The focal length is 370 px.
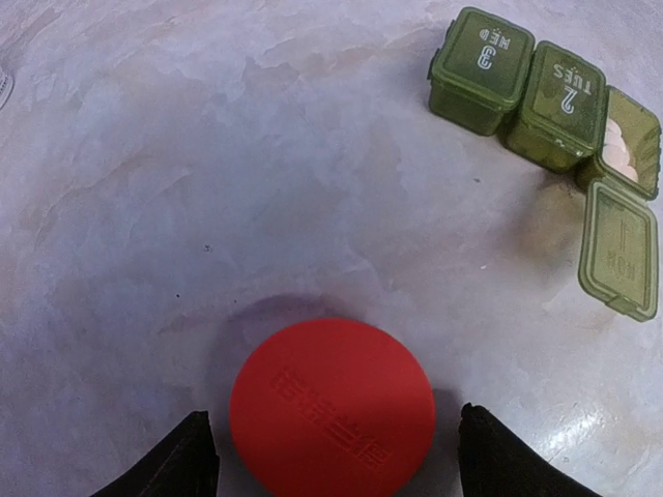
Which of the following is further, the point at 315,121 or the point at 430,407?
the point at 315,121

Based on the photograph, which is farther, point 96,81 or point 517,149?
point 96,81

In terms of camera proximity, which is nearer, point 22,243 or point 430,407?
point 430,407

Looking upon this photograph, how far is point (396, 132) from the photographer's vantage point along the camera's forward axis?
0.119 metres

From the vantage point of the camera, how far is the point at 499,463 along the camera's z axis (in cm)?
6.7

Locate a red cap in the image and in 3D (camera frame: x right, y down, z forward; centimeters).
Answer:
(332, 406), at (0.0, 3.8, 8.3)

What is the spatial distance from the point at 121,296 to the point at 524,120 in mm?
141

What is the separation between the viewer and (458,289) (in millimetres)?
106

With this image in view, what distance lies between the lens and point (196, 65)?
13.0cm

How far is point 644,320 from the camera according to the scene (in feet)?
0.236

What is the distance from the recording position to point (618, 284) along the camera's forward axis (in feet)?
0.252

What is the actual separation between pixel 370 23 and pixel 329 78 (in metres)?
0.036

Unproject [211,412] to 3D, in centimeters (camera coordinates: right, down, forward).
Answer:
(-3.7, 5.0, 10.0)

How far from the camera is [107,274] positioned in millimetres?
111

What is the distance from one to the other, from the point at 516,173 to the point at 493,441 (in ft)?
0.285

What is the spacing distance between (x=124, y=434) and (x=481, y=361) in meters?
0.117

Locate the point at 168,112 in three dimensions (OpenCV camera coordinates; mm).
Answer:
(-64, -53, 125)

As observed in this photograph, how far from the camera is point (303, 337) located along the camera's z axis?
8.7 cm
